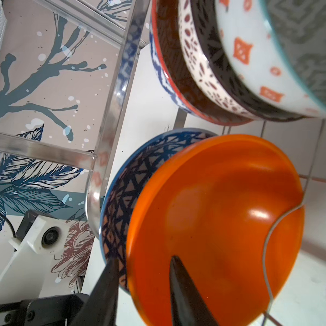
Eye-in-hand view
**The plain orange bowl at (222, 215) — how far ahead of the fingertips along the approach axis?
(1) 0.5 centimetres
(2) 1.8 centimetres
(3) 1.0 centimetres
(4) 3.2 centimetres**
4

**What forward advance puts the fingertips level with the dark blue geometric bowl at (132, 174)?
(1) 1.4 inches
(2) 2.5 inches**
1

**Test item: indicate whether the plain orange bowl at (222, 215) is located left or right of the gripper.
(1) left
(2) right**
2

